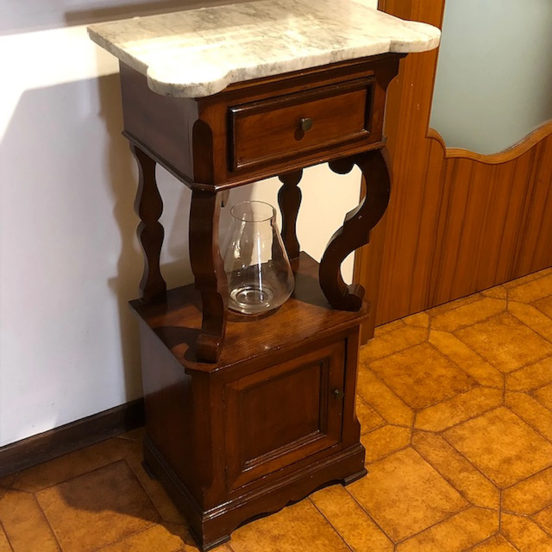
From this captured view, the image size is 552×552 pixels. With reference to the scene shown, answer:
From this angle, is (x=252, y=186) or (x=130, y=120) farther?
(x=252, y=186)

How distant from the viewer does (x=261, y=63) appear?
51.0 inches

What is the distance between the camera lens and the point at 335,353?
1820 mm

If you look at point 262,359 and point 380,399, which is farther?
point 380,399

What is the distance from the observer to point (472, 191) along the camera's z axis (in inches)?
101

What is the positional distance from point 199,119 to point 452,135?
1311 mm

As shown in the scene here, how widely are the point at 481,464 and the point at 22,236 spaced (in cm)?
131

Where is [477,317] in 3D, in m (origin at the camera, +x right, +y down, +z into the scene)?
(0.69, 0.14, 2.68)

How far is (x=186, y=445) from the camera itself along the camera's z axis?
1.80 m

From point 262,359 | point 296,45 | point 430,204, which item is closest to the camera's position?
point 296,45

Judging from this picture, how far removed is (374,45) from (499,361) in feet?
4.50

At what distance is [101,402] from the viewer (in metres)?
2.10

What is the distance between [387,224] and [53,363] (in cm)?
107

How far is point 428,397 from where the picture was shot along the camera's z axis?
2309 millimetres

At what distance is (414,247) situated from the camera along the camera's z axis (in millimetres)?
2527

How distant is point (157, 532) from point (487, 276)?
1.54m

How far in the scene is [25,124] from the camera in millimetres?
1664

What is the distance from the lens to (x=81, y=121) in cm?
172

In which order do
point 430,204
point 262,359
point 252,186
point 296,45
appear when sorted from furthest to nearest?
point 430,204
point 252,186
point 262,359
point 296,45

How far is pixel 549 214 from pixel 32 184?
1.89 meters

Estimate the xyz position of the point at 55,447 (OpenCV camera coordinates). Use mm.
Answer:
(-586, 457, 2070)

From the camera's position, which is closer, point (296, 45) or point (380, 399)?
point (296, 45)

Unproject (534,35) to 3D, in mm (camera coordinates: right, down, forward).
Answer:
(807, -753, 2436)
